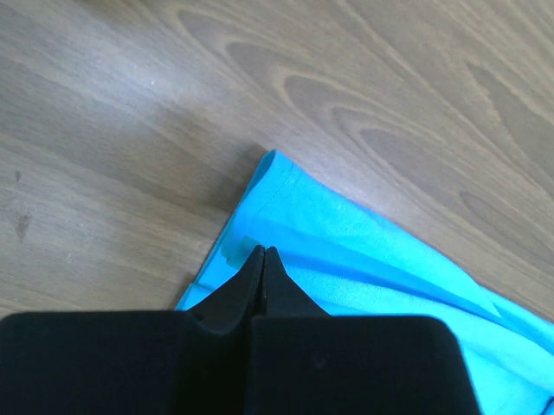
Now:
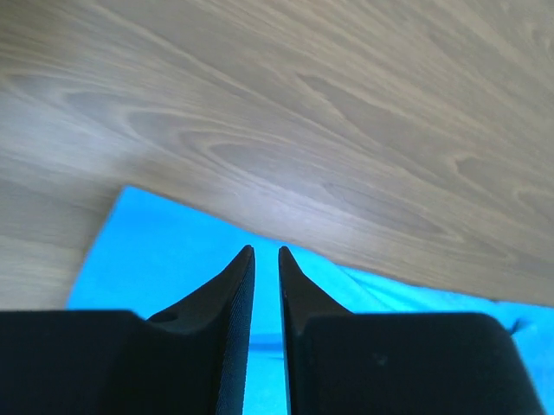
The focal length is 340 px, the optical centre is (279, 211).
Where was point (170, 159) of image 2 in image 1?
[317, 136]
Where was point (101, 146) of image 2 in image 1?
[252, 108]
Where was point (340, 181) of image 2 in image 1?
[478, 193]
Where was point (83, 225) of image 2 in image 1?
[216, 192]
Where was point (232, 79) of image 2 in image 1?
[399, 57]
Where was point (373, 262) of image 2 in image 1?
[486, 286]
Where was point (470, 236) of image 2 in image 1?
out of view
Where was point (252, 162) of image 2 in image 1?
[397, 154]
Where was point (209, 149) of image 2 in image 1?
[359, 132]
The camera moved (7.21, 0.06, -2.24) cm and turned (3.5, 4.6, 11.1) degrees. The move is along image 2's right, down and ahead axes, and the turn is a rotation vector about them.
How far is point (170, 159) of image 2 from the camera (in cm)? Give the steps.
In image 1: (317, 136)
Lens distortion: small
Without the rotation = (317, 136) rotated by (-3.5, -4.6, -11.1) degrees = (277, 154)
Parallax in x = 277 - 170 = 107 px
Pixels from centre = 277 - 279 = -2 px
Depth = (focal length · move right - pixels from centre · move ahead) / parallax = (340 · 7.21 - (-2) · (-2.24)) / 107 = (2451.4 - 4.48) / 107 = 2446.92 / 107 = 22.9 cm
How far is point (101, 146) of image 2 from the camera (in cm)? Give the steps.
In image 1: (252, 108)
Lens distortion: small
Without the rotation = (252, 108) rotated by (-3.5, -4.6, -11.1) degrees = (208, 139)
Parallax in x = 208 - 101 = 107 px
Pixels from centre = 208 - 279 = -71 px
Depth = (focal length · move right - pixels from centre · move ahead) / parallax = (340 · 7.21 - (-71) · (-2.24)) / 107 = (2451.4 - 159.04) / 107 = 2292.36 / 107 = 21.4 cm
